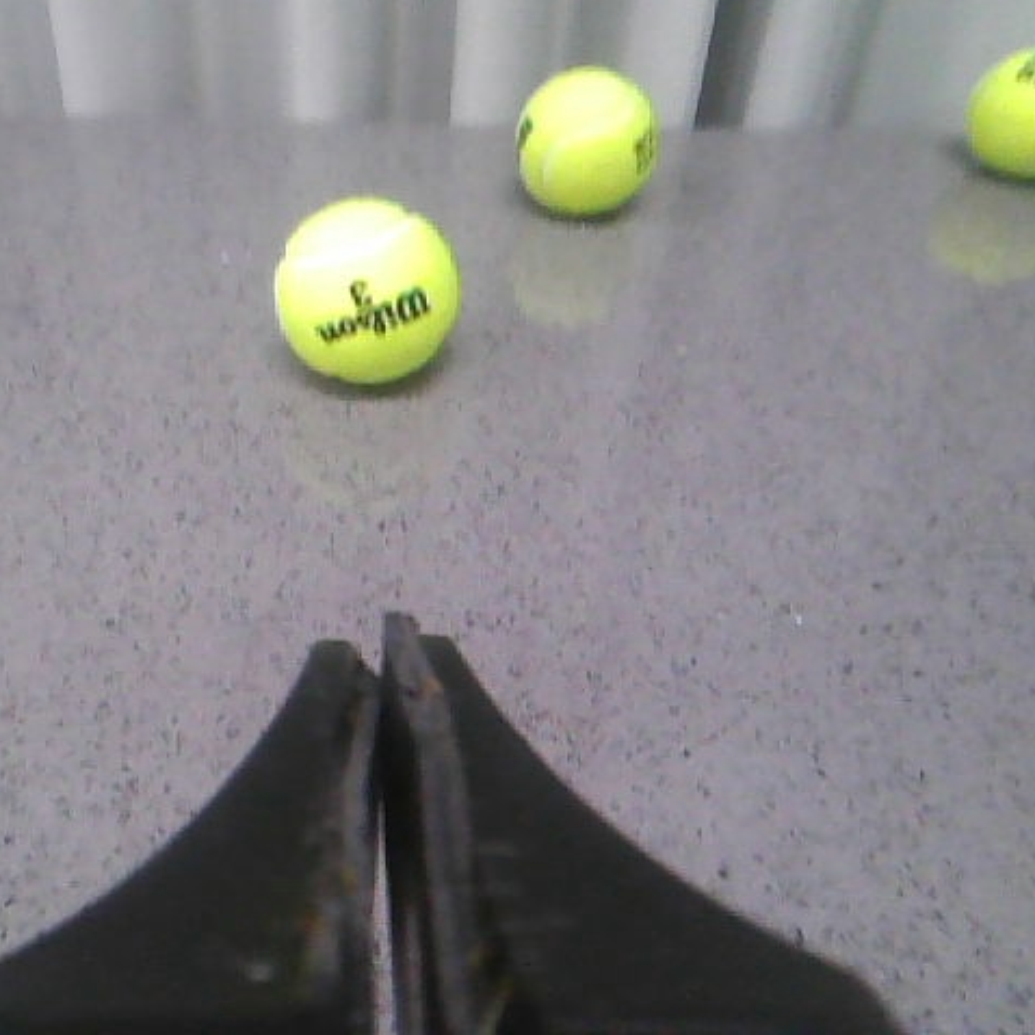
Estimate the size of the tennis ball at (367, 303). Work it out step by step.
True size ≈ 6.4 cm
Endpoints: (367, 198), (367, 384)
Size in pixels = 384 − 198 = 186 px
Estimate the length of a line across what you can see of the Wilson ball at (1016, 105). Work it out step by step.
True size ≈ 6.0 cm
Endpoints: (1016, 53), (1016, 176)
Size in pixels = 176 − 53 = 123 px
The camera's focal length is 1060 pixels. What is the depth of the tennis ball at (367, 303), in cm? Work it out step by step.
Depth = focal length × true size / size in pixels = 1060 × 6.4 / 186 = 36.5 cm
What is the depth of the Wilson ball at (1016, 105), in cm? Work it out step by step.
Depth = focal length × true size / size in pixels = 1060 × 6.0 / 123 = 51.7 cm
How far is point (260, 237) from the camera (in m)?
0.489
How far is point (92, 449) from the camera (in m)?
0.361
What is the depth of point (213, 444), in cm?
36.4
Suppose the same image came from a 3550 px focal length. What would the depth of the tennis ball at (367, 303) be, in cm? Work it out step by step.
Depth = focal length × true size / size in pixels = 3550 × 6.4 / 186 = 122.2 cm
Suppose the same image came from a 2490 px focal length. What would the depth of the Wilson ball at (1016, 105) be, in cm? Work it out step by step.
Depth = focal length × true size / size in pixels = 2490 × 6.0 / 123 = 121.5 cm
